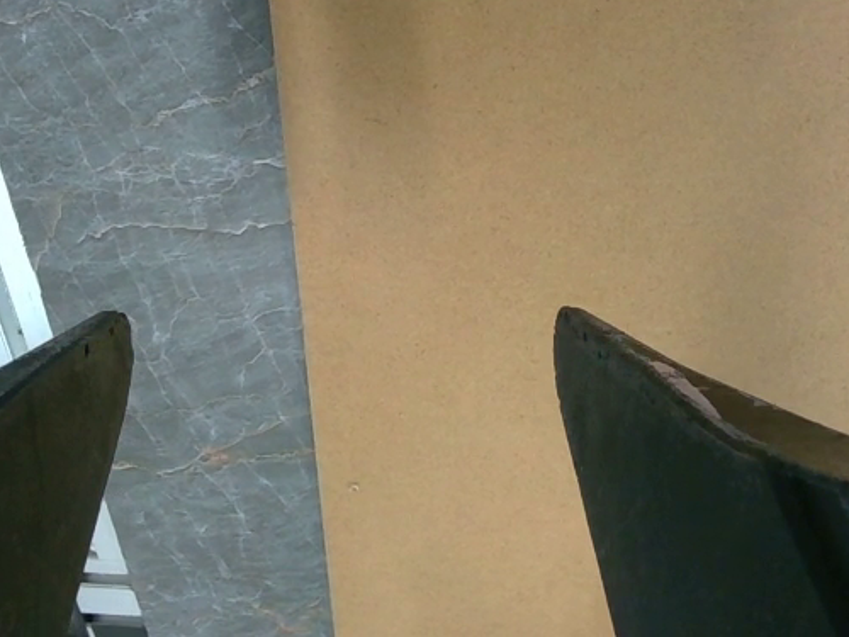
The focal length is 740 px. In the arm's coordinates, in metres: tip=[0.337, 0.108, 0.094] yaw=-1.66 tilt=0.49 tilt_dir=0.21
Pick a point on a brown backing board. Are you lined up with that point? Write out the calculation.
Brown backing board: pixel (668, 43)
Going straight down, the gripper lands at: (380, 185)
Gap right in the picture ≈ 0.076 m
Gap up in the picture ≈ 0.044 m
Picture right, in the arm's axes = (cos(yaw), sin(yaw)) = (cos(-1.66), sin(-1.66)) = (-0.089, -0.996)
Picture up, in the arm's axes = (-sin(yaw), cos(yaw)) = (0.996, -0.089)
Move = gap right · picture right + gap up · picture up = 0.076 · (-0.089, -0.996) + 0.044 · (0.996, -0.089) = (0.037, -0.080) m
Goal = tip + move = (0.337, 0.108) + (0.037, -0.080) = (0.374, 0.028) m
Length of the move = √(0.037² + (-0.080)²) = 0.088 m
Lined up (within 0.02 m)? 0.088 ≥ 0.02, so no
